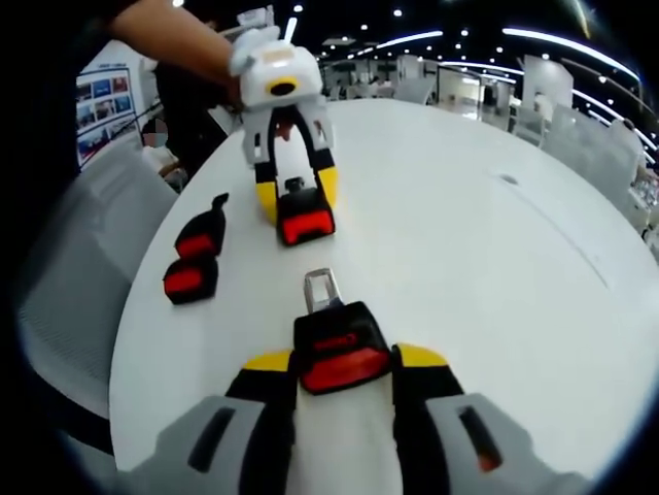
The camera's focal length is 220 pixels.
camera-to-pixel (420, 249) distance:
18.8 centimetres
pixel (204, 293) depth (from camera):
15.7 centimetres
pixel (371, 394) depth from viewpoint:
10.8 centimetres
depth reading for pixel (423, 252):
18.5 centimetres
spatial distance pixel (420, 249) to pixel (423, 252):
0.5 centimetres
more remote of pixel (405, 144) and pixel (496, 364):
pixel (405, 144)
